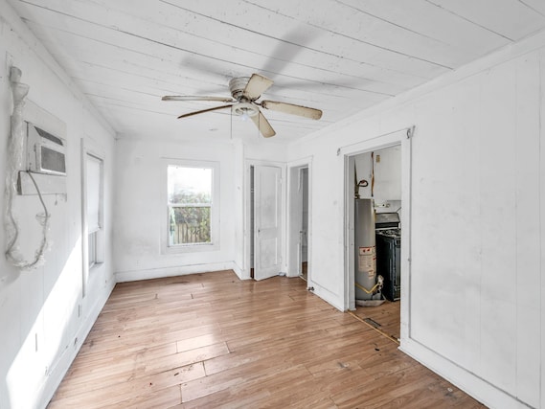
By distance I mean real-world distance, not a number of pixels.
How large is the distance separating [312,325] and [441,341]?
49.4 inches

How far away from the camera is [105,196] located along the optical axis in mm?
3484

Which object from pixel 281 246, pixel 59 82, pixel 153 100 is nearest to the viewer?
pixel 59 82

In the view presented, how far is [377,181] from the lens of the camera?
4055 millimetres

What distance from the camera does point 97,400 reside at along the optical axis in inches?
69.5

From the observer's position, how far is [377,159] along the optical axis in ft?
13.3

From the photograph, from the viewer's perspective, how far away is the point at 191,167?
14.9ft

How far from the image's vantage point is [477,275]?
1781mm

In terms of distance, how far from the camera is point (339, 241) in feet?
10.6

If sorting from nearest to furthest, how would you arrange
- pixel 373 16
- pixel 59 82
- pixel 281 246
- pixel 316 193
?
pixel 373 16
pixel 59 82
pixel 316 193
pixel 281 246

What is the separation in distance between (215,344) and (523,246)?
2.59 m

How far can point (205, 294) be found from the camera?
3.67 meters

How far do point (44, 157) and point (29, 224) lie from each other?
0.43 metres

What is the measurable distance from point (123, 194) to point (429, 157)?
14.2 ft

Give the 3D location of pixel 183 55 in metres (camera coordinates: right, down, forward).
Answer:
(-0.61, -1.02, 1.69)

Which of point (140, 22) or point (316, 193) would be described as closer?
point (140, 22)

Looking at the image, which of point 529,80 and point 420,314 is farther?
point 420,314

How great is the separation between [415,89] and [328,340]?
253 centimetres

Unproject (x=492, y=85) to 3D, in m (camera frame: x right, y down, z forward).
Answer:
(1.51, -0.81, 1.68)

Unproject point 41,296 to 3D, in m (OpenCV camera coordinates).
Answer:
(-1.55, 0.62, 1.66)

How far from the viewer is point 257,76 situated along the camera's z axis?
1464mm

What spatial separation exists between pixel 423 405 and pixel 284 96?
271 centimetres

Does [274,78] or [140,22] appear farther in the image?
[274,78]
